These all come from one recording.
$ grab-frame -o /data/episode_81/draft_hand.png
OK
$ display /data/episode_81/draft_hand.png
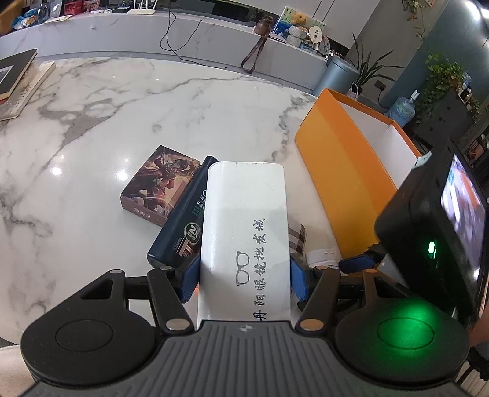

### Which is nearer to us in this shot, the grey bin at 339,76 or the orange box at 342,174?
The orange box

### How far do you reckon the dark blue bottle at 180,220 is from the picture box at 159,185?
5.1 cm

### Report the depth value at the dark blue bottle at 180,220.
19.8 cm

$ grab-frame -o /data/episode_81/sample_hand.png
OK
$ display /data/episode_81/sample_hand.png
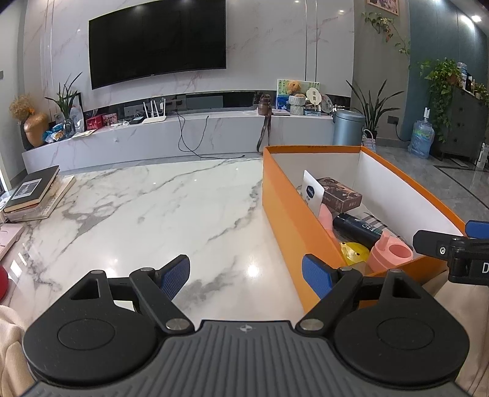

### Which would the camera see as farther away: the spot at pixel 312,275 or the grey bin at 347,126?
The grey bin at 347,126

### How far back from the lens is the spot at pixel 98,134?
155.9 cm

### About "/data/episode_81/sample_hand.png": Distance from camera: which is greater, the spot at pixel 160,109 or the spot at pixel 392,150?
The spot at pixel 392,150

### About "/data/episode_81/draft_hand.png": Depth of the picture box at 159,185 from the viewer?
22.2 cm

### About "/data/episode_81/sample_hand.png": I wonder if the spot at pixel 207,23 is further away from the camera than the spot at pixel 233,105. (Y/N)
N

